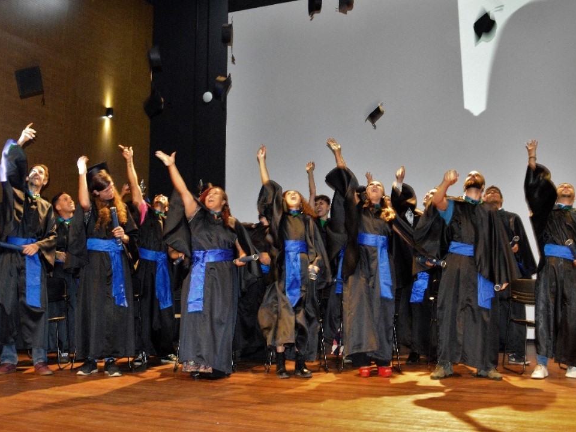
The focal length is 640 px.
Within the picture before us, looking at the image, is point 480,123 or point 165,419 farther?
point 480,123

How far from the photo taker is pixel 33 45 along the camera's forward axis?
7.99 m

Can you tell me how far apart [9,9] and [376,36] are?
4.56 m

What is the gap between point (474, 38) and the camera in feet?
25.5

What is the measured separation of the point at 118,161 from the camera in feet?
31.9

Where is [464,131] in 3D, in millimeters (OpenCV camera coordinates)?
(2104, -1016, 7766)

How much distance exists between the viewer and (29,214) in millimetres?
5006

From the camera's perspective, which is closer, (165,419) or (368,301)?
(165,419)

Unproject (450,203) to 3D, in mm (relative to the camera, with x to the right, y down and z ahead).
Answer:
(1305, -104, 5223)

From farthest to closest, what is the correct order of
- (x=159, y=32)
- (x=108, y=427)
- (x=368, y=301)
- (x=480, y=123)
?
(x=159, y=32)
(x=480, y=123)
(x=368, y=301)
(x=108, y=427)

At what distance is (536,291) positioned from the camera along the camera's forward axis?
17.2ft

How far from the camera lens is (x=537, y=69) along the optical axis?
7.58 m

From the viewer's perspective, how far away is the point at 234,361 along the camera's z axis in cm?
580

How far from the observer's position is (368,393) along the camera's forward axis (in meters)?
4.22

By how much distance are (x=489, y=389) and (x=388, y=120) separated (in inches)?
169

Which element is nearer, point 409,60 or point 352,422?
point 352,422

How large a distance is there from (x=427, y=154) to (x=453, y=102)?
2.29 ft

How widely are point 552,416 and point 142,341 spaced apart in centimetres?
330

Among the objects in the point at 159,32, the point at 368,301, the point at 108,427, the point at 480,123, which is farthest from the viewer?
the point at 159,32

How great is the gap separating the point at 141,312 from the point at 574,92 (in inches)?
213

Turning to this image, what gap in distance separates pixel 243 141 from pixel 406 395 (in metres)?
5.21

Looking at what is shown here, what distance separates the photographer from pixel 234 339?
587 cm

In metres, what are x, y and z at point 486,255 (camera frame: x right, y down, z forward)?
(1.55, 0.31, 5.08)
